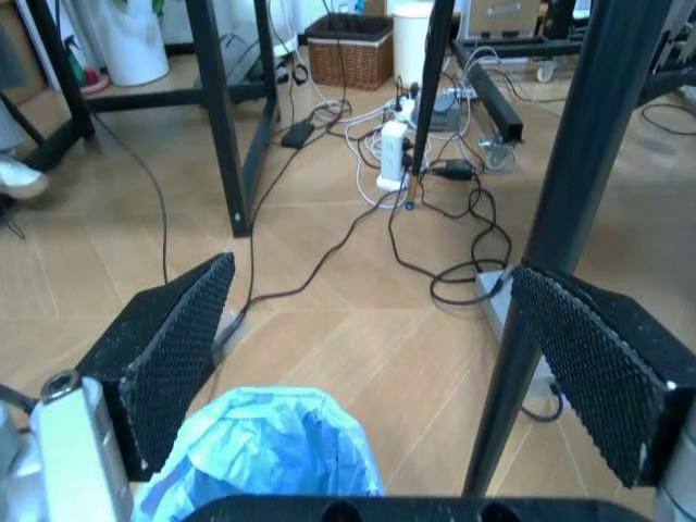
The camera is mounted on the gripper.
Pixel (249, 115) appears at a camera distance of 1.69 metres.
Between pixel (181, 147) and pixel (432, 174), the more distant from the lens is pixel (181, 147).
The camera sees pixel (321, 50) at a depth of 1.82 metres.
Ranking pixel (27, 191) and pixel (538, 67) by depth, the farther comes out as pixel (538, 67).
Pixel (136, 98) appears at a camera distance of 1.56 metres.
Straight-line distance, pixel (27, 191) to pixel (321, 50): 1.31 metres.
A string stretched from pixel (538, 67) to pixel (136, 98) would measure 1.95 metres.
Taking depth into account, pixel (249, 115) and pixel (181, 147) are 0.34 metres apart.
